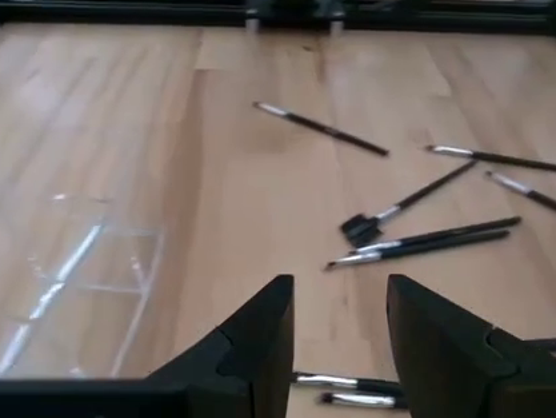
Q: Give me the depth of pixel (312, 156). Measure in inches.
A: Approximately 14.7 in.
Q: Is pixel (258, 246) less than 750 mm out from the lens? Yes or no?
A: Yes.
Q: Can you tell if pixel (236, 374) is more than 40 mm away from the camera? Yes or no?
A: Yes.
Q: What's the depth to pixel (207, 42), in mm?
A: Approximately 529 mm.
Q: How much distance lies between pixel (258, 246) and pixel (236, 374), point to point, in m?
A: Approximately 0.239 m.
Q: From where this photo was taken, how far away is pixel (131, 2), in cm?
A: Approximately 58.5 cm.
